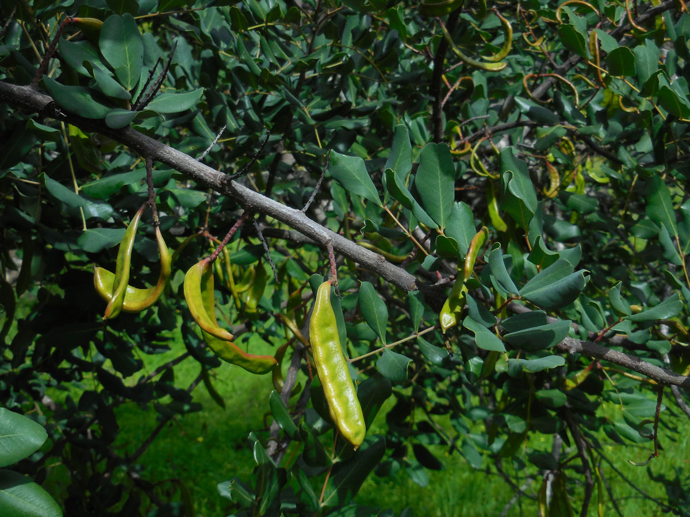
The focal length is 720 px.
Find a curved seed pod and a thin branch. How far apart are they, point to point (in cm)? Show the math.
Curved seed pod: at (334, 369), depth ≈ 49.4 cm
Thin branch: at (439, 76), depth ≈ 75.1 cm
Difference across the image ≈ 28.4 cm
Depth difference = 75.1 - 49.4 = 25.7 cm
Distance = √(difference across the image² + depth difference²) = √(28.4² + 25.7²) = 38.3 cm
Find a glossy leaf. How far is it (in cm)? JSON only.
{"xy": [436, 182], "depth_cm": 57.9}
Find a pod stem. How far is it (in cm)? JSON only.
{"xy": [229, 235], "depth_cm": 49.0}
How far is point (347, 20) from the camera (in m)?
0.836
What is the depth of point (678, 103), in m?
0.639
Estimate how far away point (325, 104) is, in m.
0.837
